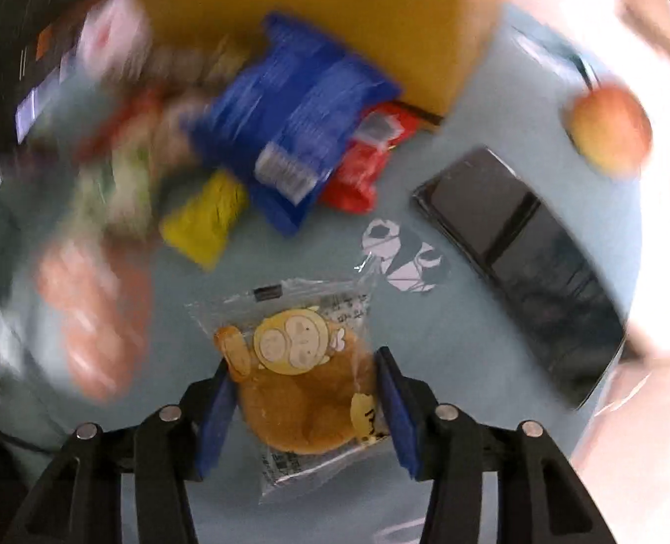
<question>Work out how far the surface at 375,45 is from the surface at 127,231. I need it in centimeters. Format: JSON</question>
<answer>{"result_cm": 19.4}</answer>
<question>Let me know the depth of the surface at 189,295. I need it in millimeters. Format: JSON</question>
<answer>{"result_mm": 160}</answer>
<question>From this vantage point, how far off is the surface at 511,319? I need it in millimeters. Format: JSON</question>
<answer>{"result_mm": 142}</answer>
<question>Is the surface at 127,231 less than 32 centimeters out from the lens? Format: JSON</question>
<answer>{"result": true}</answer>
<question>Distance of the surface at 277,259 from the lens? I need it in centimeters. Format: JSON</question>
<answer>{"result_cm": 16.3}</answer>
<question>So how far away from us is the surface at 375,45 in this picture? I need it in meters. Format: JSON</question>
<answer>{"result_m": 0.135}</answer>
